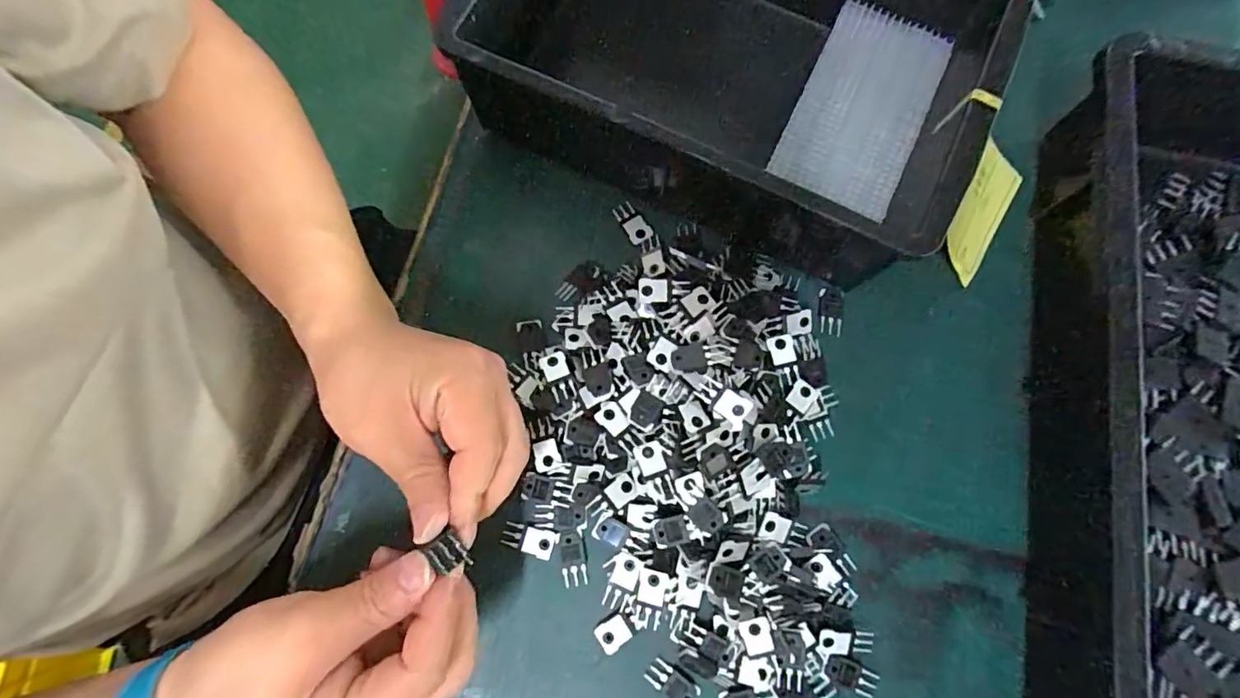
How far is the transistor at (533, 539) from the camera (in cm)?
30.5
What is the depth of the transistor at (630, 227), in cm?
34.9
